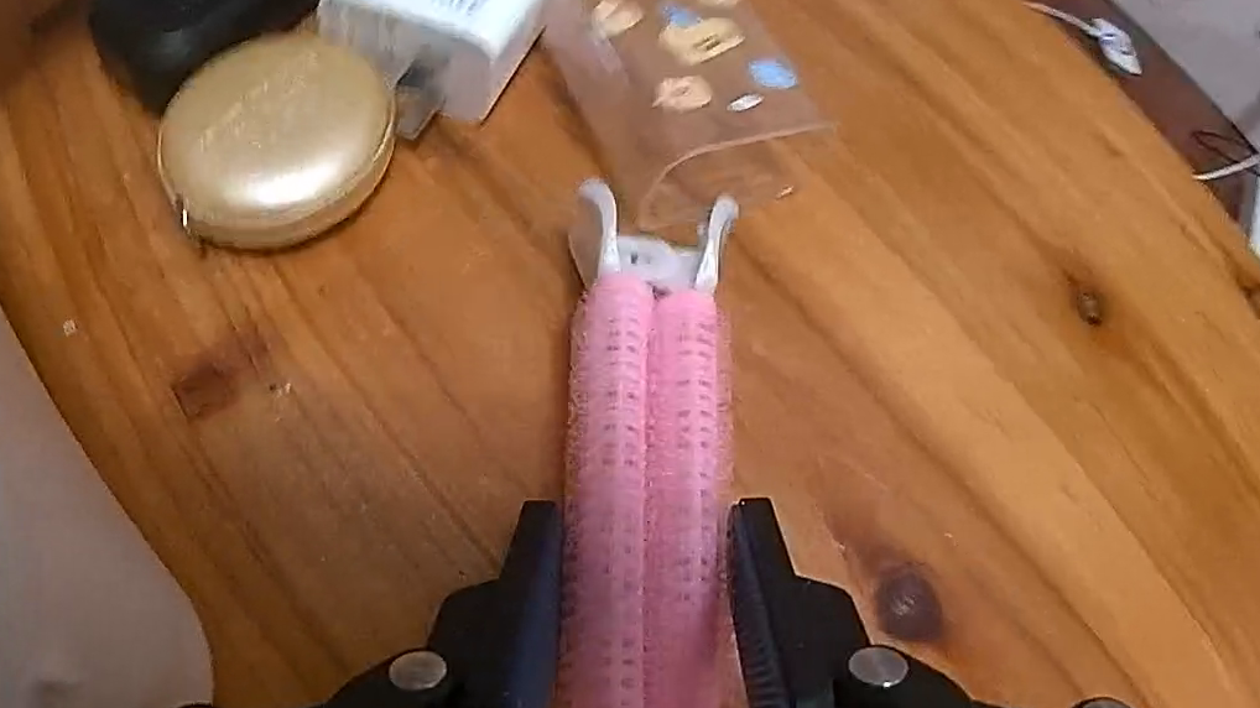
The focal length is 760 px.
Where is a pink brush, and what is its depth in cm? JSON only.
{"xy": [647, 359], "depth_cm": 13.1}
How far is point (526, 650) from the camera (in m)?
0.083
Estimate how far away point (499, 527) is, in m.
0.133
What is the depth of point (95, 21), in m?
0.137
